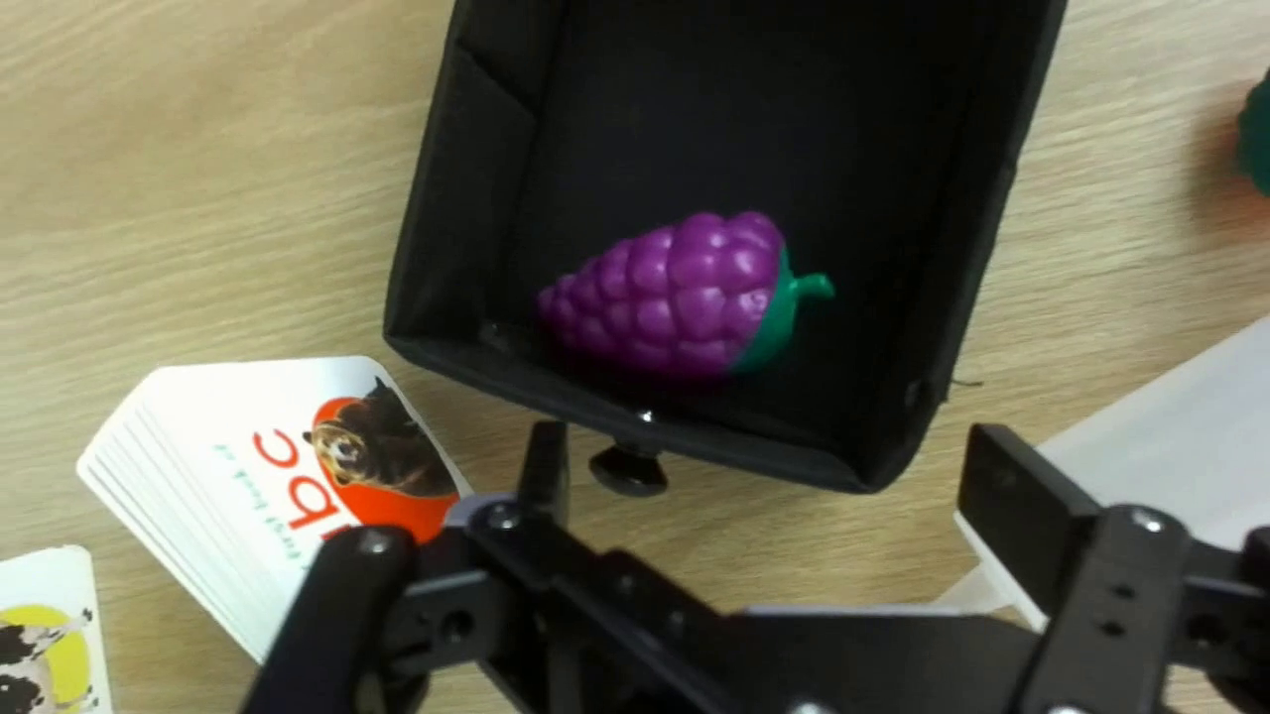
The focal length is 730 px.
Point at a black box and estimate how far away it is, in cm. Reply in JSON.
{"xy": [980, 218], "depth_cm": 16.0}
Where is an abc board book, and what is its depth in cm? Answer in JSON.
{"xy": [247, 447], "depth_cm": 17.6}
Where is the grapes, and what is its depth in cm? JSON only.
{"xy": [675, 297], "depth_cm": 19.4}
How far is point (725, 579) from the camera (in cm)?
23.8
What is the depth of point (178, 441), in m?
0.16
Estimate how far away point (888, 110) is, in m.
0.22
